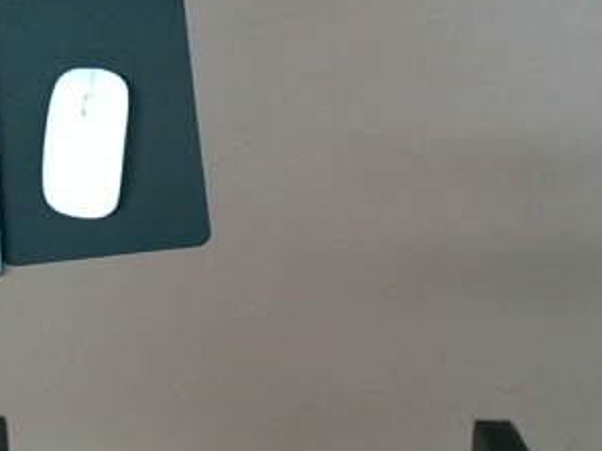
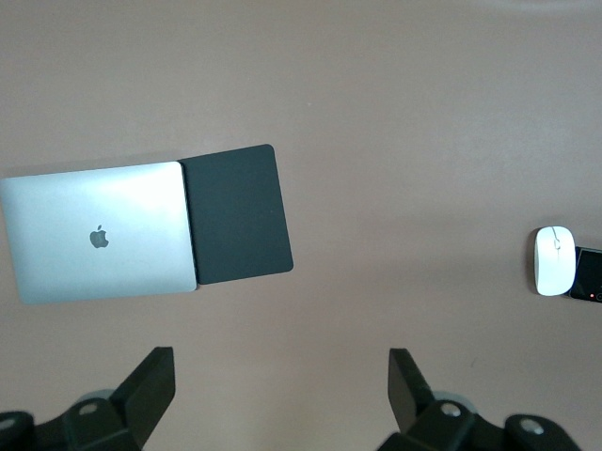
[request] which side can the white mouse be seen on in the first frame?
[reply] left
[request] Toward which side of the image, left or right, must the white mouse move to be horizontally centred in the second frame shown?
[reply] left
